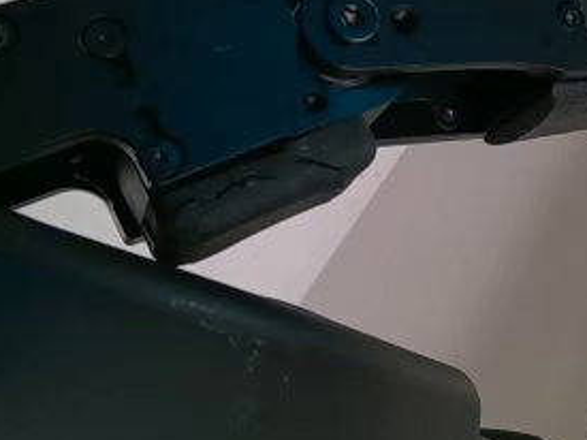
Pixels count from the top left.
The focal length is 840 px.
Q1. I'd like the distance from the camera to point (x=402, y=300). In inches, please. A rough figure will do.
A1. 41 inches

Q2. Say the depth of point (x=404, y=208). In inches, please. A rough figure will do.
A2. 43 inches

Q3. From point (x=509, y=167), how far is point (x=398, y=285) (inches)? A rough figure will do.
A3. 9 inches

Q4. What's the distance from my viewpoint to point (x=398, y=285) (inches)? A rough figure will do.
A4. 42 inches

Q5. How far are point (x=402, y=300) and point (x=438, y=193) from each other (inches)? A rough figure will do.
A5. 6 inches

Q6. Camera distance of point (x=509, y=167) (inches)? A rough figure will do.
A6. 43 inches

